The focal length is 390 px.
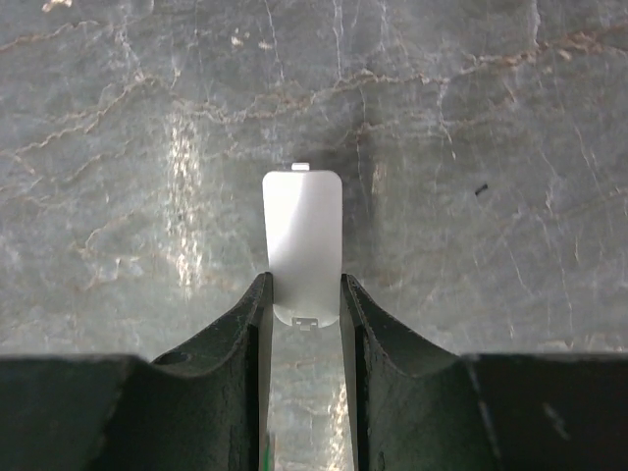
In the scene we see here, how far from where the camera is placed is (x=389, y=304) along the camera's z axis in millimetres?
173

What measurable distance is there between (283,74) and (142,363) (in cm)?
12.8

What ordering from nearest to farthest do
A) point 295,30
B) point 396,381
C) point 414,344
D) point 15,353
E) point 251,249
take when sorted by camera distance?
point 396,381, point 414,344, point 295,30, point 251,249, point 15,353

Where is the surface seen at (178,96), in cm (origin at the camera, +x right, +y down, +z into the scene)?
(-5.1, -5.3, 14.6)

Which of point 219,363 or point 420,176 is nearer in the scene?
point 219,363

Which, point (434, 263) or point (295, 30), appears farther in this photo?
point (434, 263)

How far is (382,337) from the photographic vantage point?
87 mm

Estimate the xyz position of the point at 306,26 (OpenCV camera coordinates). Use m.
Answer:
(-0.002, -0.075, 0.137)

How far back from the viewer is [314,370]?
0.610 ft

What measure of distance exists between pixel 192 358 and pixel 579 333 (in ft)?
0.593

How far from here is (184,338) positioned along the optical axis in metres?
0.181

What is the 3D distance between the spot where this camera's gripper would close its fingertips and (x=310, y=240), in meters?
0.021

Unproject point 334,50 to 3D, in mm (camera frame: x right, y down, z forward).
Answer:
(8, -68, 139)

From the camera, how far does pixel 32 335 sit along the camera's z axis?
0.183 m

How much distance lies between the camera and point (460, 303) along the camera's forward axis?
17.2 cm

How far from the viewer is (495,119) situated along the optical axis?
0.479 ft

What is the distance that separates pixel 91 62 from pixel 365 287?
14.1cm

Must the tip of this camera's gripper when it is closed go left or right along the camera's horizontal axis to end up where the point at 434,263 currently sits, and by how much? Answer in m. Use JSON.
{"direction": "right", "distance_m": 0.055}

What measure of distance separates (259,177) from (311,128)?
0.028 meters

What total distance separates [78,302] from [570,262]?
0.727 feet

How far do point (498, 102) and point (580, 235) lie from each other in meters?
0.068

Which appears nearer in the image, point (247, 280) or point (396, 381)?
point (396, 381)

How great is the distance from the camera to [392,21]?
136 mm

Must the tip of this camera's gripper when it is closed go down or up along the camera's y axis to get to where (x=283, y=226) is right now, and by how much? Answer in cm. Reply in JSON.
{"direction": "up", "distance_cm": 2.2}

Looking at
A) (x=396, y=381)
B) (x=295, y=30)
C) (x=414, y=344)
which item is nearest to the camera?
(x=396, y=381)

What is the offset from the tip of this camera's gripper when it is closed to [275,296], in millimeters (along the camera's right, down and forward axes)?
(-12, 5, -2)

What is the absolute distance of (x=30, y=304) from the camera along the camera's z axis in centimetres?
17.8
